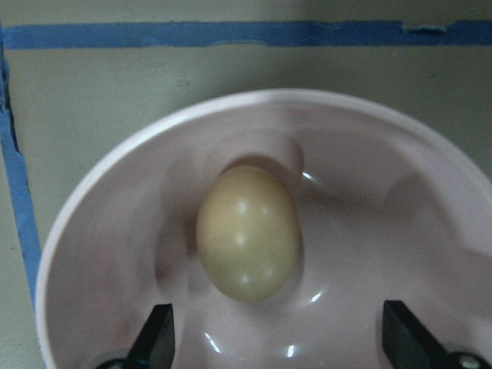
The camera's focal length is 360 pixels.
- camera image wise should i go up or down to be aiming at the bowl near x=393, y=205
Answer in JSON.
- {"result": "up"}
- What lateral correction lines the TCP up with the egg (m)? Answer in JSON. Positive means right.
- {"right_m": -0.012}
- Sideways, where's the bowl compared to the fingertips (m)? Answer in JSON. Positive means right.
- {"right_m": 0.045}
- Looking at the wrist camera feed, what's the up/down separation between the egg and the gripper's pointing line (m)? Answer in JSON. Count up as positive.
- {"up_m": 0.043}
